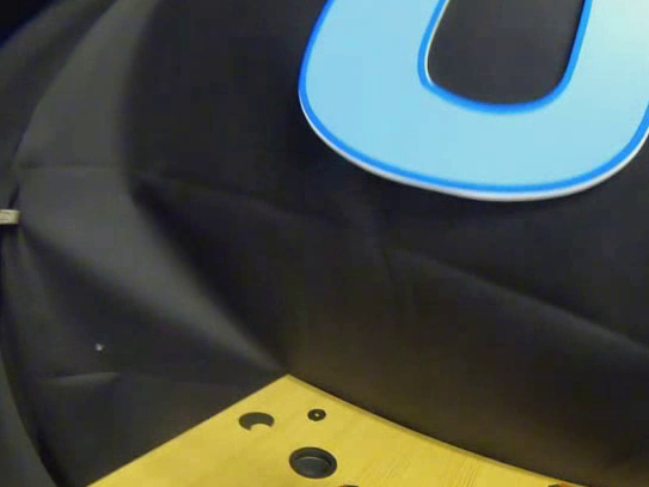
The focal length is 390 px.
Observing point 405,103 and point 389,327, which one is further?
point 389,327

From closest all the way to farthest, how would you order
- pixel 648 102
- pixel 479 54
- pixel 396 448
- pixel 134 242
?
pixel 648 102, pixel 479 54, pixel 396 448, pixel 134 242

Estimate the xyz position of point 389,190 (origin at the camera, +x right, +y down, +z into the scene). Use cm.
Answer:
(5.1, -5.0, 31.2)

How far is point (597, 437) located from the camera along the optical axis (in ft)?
0.827

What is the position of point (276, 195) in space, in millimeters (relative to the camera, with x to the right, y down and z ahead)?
(-50, -55, 388)

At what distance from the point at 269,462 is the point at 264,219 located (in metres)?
0.295

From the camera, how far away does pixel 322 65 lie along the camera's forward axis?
318 mm

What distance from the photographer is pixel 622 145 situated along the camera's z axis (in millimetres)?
196

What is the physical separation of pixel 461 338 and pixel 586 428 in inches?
6.59

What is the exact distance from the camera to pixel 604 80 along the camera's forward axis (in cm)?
19.8

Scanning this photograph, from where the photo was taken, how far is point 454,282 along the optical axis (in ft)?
0.981

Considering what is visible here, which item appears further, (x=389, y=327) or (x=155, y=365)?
(x=155, y=365)

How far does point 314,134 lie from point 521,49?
0.193 m

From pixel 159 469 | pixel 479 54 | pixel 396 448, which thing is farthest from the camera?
pixel 396 448

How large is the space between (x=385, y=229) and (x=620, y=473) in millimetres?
391

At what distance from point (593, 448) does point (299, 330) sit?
0.361 m

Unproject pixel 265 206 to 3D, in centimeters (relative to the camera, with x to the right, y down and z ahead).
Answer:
(-6.3, -4.5, 39.9)

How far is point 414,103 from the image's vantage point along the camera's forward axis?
0.277m

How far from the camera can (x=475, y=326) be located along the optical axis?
0.980 feet

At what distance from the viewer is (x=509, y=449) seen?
327mm

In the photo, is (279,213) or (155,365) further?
(155,365)

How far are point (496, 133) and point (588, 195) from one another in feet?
0.272

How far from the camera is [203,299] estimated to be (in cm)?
53.0
